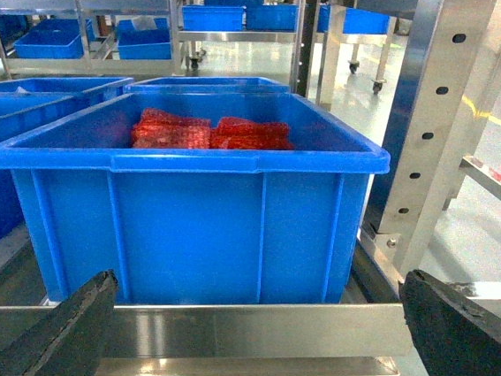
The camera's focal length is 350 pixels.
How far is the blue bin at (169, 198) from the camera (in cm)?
31.9
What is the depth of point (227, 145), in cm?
64.6
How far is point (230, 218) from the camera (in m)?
0.324
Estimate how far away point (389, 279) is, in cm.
39.0
